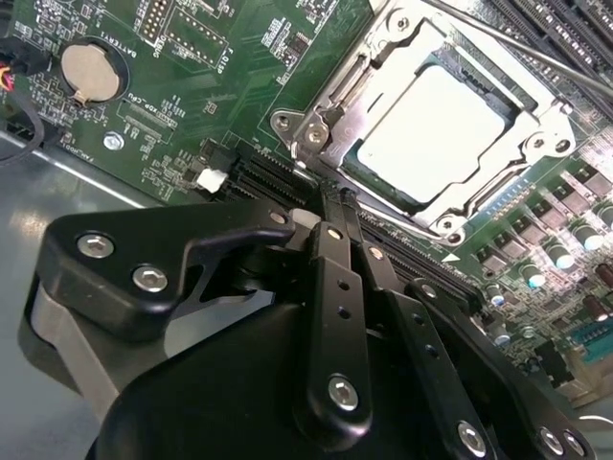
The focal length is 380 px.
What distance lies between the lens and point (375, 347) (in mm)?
88

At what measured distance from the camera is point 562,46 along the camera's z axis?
0.126 metres

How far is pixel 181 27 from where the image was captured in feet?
0.421

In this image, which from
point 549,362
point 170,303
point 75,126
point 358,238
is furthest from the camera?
point 549,362

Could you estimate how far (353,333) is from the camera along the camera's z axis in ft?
0.255

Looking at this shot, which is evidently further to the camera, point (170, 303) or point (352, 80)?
point (352, 80)

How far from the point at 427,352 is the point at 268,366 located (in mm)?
36

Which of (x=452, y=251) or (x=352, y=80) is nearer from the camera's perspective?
(x=352, y=80)

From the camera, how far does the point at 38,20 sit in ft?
0.423

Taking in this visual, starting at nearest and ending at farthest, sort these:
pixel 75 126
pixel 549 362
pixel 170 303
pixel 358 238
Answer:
1. pixel 170 303
2. pixel 358 238
3. pixel 75 126
4. pixel 549 362

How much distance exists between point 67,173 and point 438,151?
0.147 metres

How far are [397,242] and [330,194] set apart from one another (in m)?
0.045

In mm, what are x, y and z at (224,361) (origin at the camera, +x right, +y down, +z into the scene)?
(-14, 23, 66)

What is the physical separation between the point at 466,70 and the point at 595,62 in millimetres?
44

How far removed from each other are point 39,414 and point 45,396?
1.0cm

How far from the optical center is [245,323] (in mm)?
77

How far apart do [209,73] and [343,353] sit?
11.2 centimetres

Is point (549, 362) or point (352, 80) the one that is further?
point (549, 362)

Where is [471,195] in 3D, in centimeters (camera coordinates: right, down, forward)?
(6.9, -1.3, 15.6)

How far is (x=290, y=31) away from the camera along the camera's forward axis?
128 millimetres

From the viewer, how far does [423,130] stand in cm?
13.8

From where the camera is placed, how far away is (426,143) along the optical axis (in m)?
0.141

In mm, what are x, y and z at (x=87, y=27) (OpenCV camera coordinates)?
(-75, -69, 130)
